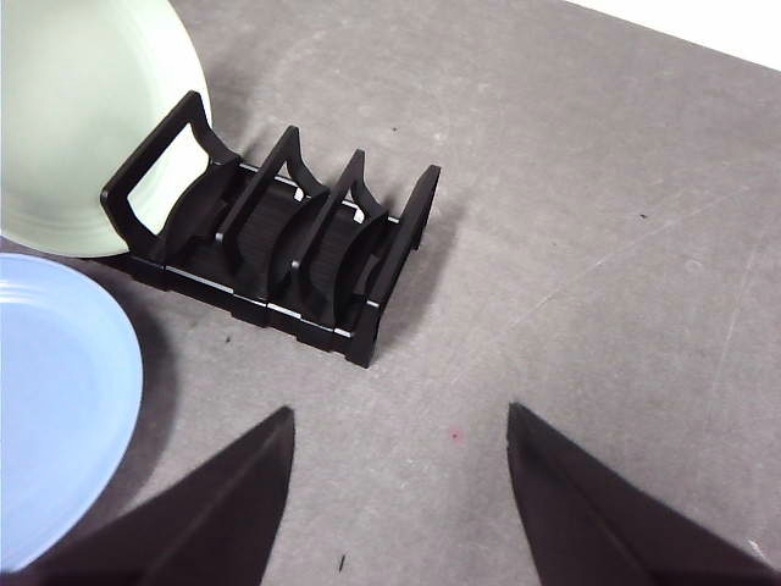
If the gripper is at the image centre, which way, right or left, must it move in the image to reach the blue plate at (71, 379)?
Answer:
left
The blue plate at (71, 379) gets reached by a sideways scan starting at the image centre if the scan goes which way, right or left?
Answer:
left
